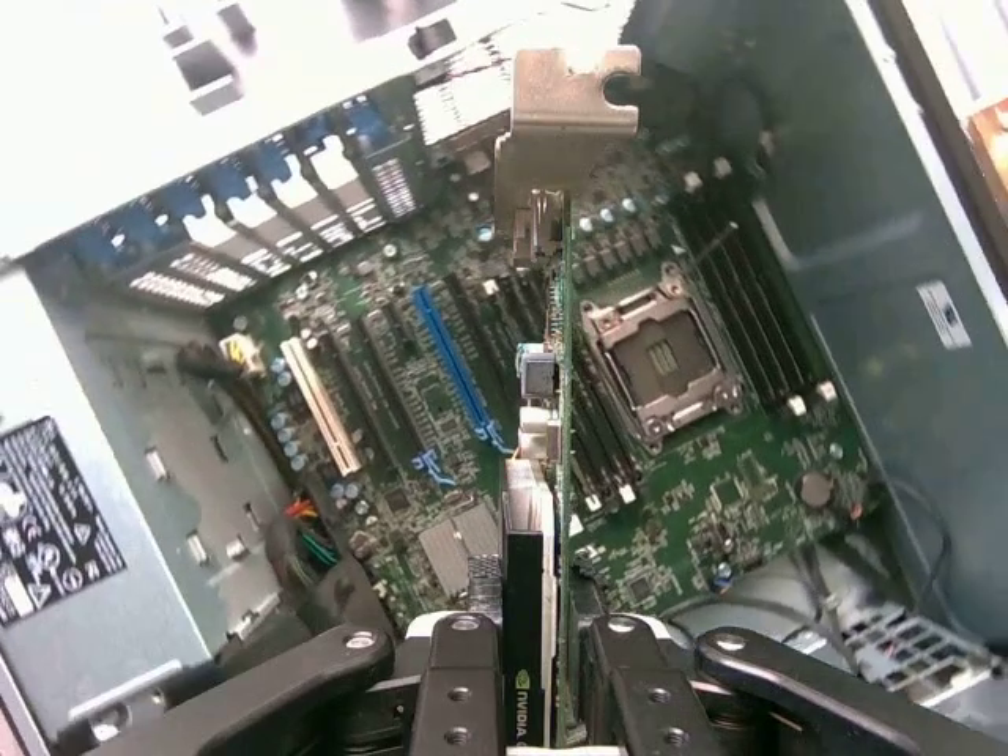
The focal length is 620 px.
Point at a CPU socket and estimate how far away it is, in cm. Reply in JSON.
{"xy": [655, 353], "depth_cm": 37.8}
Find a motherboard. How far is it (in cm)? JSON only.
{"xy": [386, 353], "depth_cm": 37.5}
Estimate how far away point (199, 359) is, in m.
0.310
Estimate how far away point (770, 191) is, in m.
0.360
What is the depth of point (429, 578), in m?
0.374
